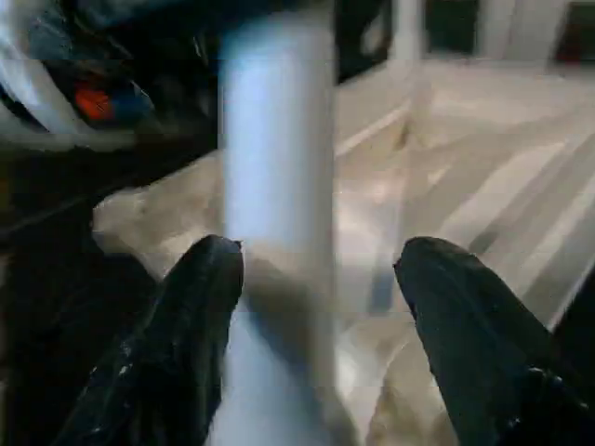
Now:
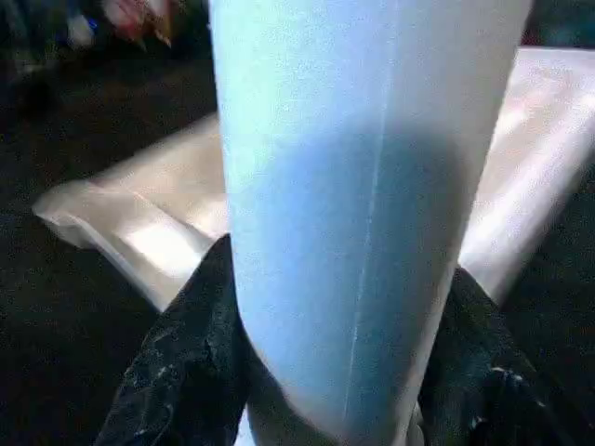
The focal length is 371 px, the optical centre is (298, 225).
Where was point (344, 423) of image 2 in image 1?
out of view
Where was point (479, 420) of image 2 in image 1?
on the gripper
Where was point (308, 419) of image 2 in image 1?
out of view
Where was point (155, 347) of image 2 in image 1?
on the gripper
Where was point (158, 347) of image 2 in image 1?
on the gripper
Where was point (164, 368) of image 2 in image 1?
on the gripper
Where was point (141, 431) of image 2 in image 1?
on the gripper
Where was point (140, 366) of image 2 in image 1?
on the gripper
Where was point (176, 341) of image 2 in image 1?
on the gripper
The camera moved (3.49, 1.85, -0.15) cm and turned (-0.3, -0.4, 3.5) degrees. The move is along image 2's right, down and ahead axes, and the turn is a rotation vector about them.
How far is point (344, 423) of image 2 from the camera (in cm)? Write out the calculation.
Match in image 1: out of view, so can't triangulate
Estimated depth ≈ 7.6 cm
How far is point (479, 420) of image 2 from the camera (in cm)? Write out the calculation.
Match in image 1: it moves with the camera, so can't triangulate
Estimated depth ≈ 6.6 cm
